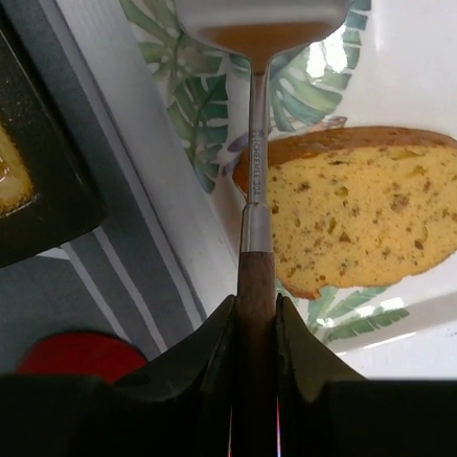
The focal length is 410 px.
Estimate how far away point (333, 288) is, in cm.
25.0
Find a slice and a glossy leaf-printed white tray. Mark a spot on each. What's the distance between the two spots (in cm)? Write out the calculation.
Slice: at (374, 204), depth ~ 19.1 cm
Glossy leaf-printed white tray: at (412, 63), depth ~ 18.0 cm
Difference across the image ~ 6.3 cm
Depth difference = 19.1 - 18.0 = 1.1 cm
Straight-line distance = sqrt(difference across the image**2 + depth difference**2) = sqrt(6.3**2 + 1.1**2) = 6.4 cm
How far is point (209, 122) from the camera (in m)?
0.188
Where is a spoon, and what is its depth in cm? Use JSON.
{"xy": [251, 28], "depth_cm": 13.2}
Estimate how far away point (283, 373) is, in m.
0.079
